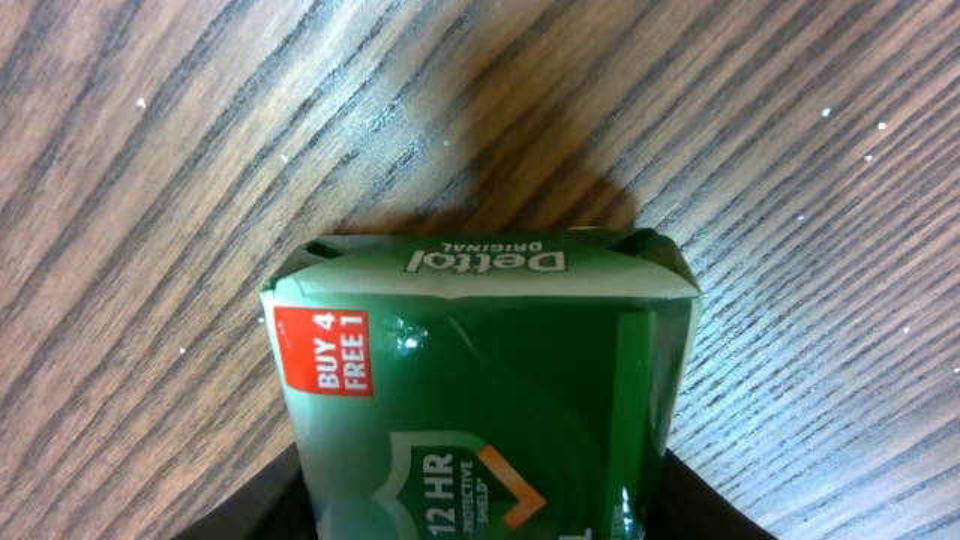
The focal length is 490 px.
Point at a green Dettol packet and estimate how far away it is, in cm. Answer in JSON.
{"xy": [482, 353], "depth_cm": 5.7}
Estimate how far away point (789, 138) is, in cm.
7.2
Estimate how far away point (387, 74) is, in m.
0.07
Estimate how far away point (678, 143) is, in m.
0.07
